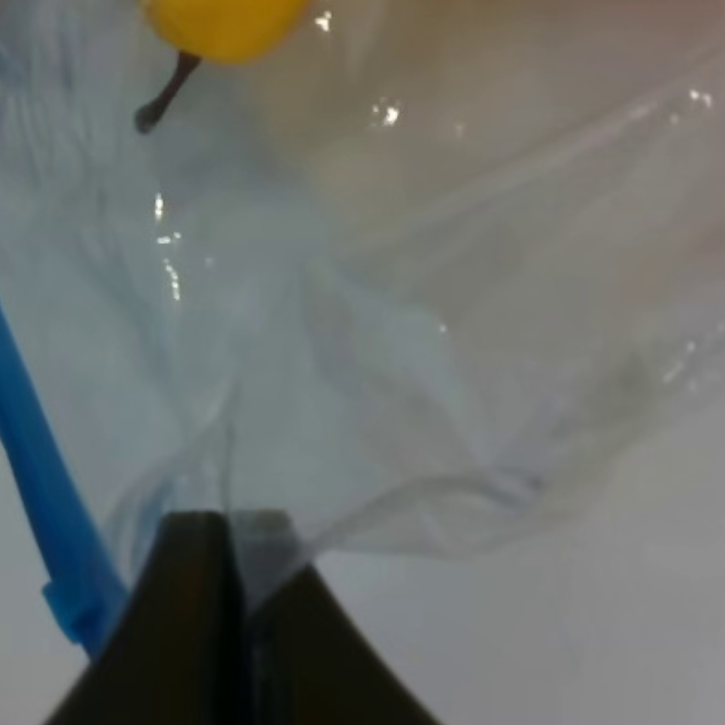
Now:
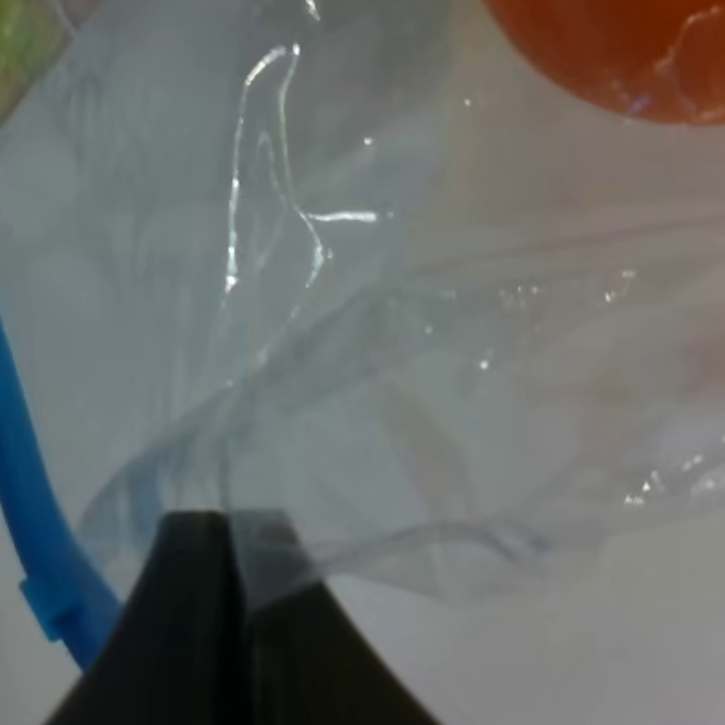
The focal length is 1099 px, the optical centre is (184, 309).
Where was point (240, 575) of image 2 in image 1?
on the gripper
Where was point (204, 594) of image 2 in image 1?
on the gripper
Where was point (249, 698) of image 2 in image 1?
on the gripper
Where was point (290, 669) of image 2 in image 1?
on the gripper
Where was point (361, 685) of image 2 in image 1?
on the gripper
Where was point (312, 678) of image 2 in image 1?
on the gripper
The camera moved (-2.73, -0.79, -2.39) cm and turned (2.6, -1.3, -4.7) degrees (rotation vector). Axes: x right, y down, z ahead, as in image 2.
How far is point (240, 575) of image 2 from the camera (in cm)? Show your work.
In image 1: it moves with the camera, so can't triangulate
Depth ~ 10.2 cm
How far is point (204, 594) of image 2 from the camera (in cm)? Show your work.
In image 1: it moves with the camera, so can't triangulate
Depth ~ 9.7 cm
